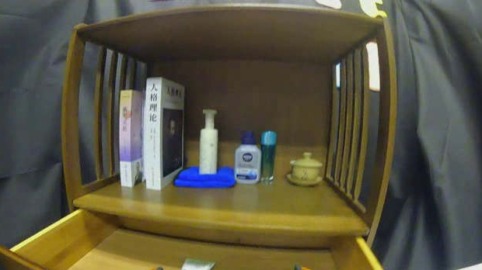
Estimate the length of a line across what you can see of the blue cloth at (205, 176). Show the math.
Actual span ≈ 12.5 cm
Edges: (177, 176), (233, 176)
Span in the image = 233 - 177 = 56 px
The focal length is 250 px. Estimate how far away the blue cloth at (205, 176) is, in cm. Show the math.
Depth = focal length × actual span / span in the image = 250 × 12.5 / 56 = 55.8 cm
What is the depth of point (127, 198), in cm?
45.8
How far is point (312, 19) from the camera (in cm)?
34.2
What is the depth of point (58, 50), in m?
0.811
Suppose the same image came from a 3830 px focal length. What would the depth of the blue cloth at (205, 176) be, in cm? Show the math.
Depth = focal length × actual span / span in the image = 3830 × 12.5 / 56 = 854.9 cm
